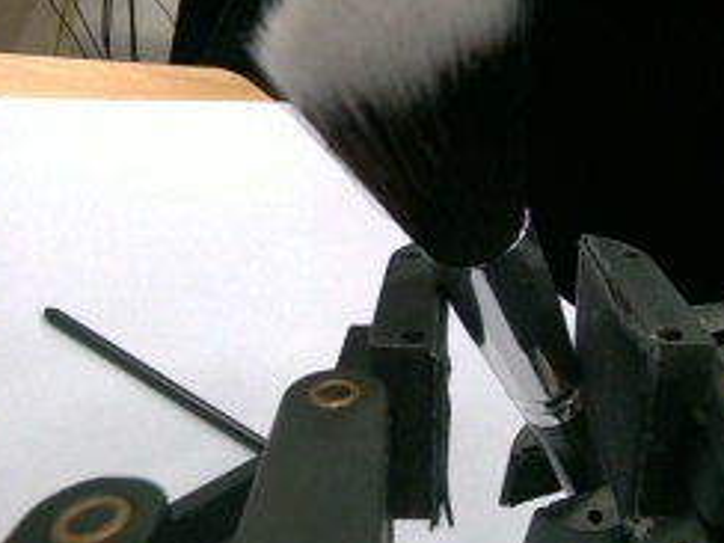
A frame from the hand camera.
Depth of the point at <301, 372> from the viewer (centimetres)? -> Roughly 31.7cm.
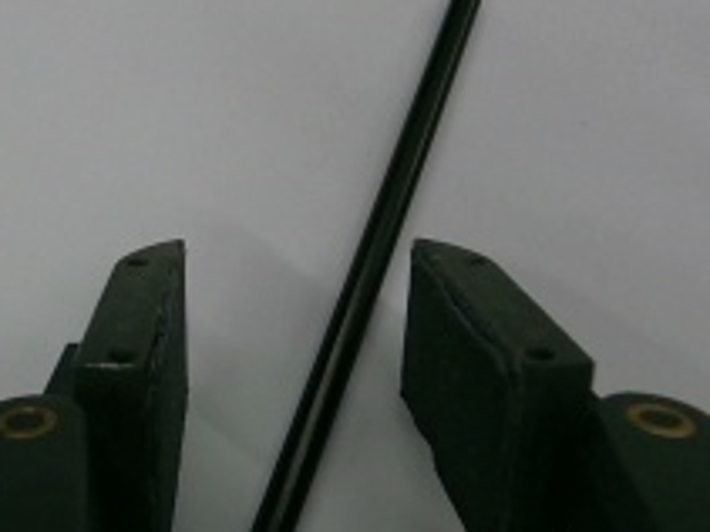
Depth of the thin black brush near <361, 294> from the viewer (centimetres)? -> Roughly 11.9cm.
